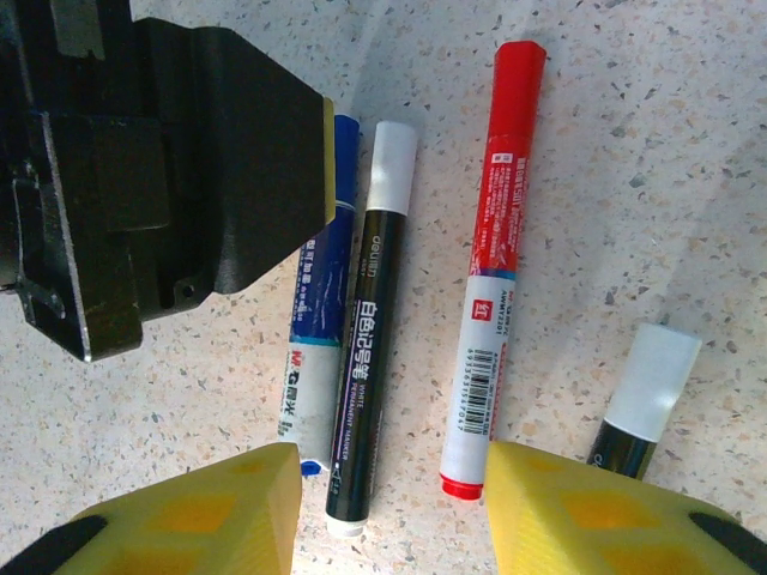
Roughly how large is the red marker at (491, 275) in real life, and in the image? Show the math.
Real size ≈ 14.3 cm
Endpoints: (462, 497), (523, 42)
Size in the image = sqrt((523 - 462)^2 + (497 - 42)^2) = 459 px
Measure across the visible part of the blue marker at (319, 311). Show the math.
Real size ≈ 12.6 cm
Endpoints: (301, 463), (343, 116)
Size in the image = sqrt((343 - 301)^2 + (463 - 116)^2) = 350 px
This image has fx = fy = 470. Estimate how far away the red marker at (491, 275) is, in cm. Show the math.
Distance from the camera = focal length * real size / size in the image = 470 * 14.3 / 459 = 14.6 cm
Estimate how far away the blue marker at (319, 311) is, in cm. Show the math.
Distance from the camera = focal length * real size / size in the image = 470 * 12.6 / 350 = 16.9 cm
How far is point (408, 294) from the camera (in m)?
0.171
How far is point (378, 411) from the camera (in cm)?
16.4
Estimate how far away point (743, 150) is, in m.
0.134
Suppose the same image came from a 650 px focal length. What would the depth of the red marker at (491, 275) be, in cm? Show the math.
Distance from the camera = focal length * real size / size in the image = 650 * 14.3 / 459 = 20.3 cm
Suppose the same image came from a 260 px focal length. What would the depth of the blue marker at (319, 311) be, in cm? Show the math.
Distance from the camera = focal length * real size / size in the image = 260 * 12.6 / 350 = 9.4 cm
